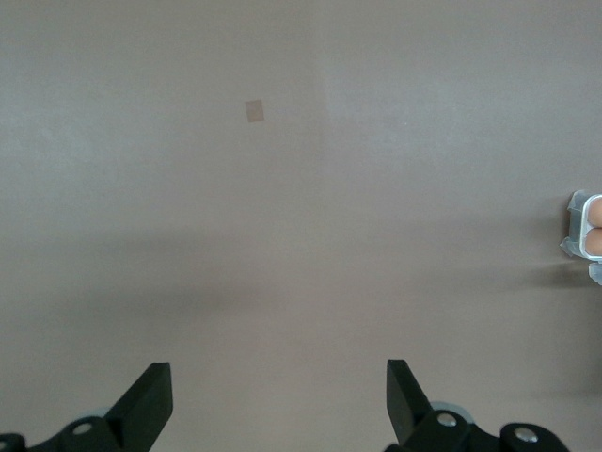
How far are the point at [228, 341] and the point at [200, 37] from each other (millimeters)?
roughly 448 mm
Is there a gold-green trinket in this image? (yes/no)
No.
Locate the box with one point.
[579, 209]
